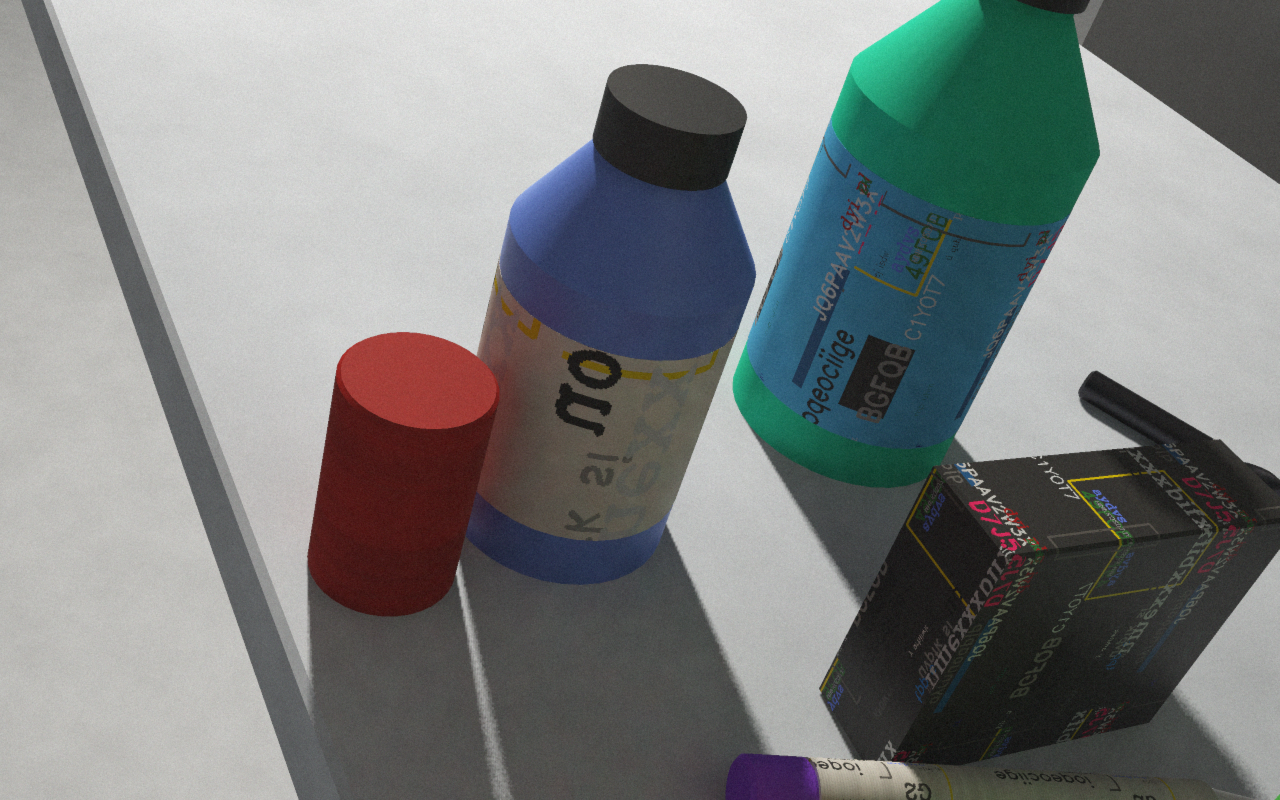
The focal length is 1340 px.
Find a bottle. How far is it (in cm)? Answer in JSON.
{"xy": [612, 330], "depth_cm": 27.7}
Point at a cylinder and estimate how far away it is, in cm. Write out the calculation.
Position in the image: (399, 471)
Edge pixels: (361, 611), (430, 335)
Span in the image = sqrt((430 - 361)^2 + (611 - 335)^2) = 284 px
Actual span ≈ 6.3 cm
Distance = focal length * actual span / span in the image = 1340 * 6.3 / 284 = 29.7 cm
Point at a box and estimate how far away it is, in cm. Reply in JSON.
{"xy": [1048, 599], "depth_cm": 27.2}
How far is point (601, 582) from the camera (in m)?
0.33
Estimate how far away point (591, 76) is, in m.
0.56
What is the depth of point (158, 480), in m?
1.49
